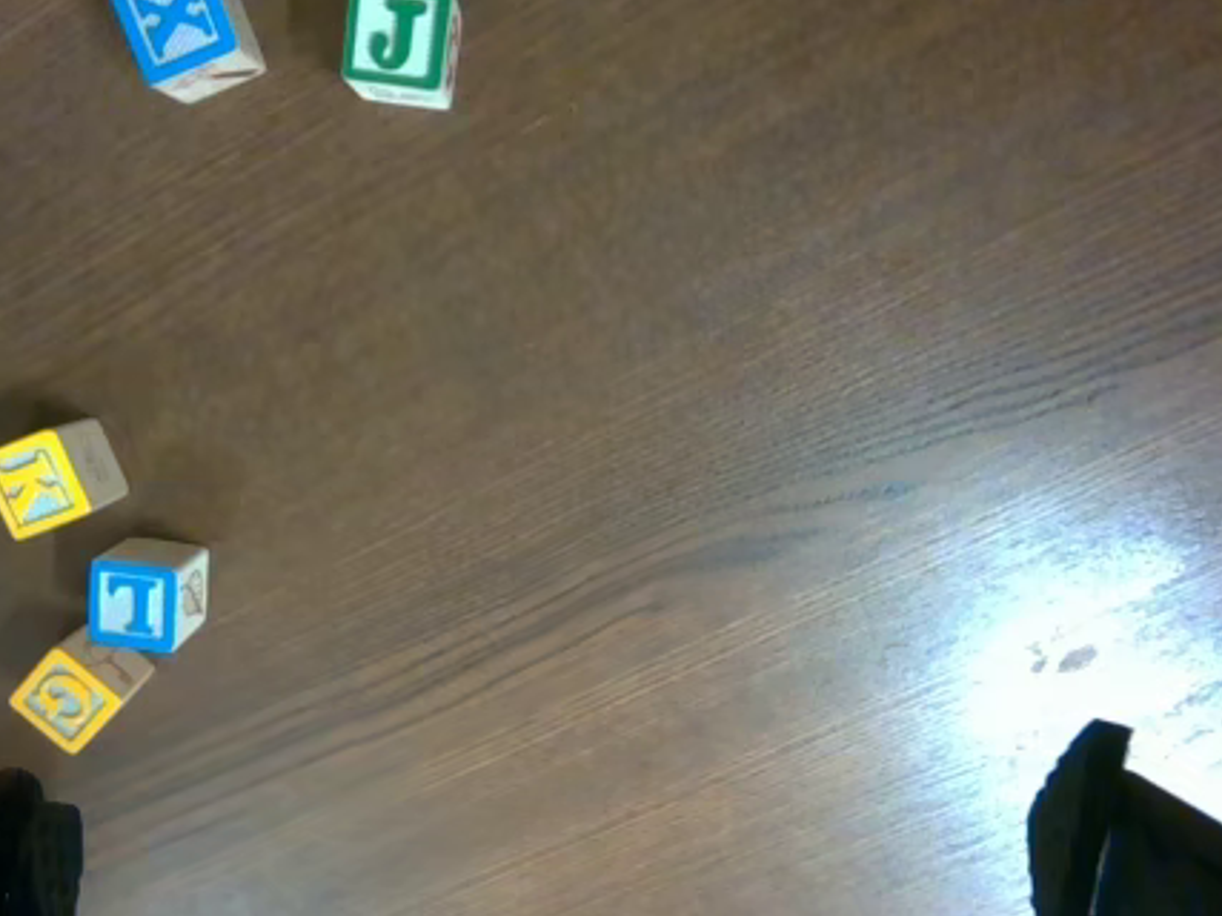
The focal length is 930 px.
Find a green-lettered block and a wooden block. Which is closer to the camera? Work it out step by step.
Green-lettered block: pixel (404, 30), depth ≈ 27.5 cm
Wooden block: pixel (52, 476), depth ≈ 30.6 cm
Comparison: 27.5 < 30.6
Closer to the camera: green-lettered block
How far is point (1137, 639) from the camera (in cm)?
33.6
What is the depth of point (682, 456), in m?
0.328
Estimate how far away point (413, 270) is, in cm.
31.9
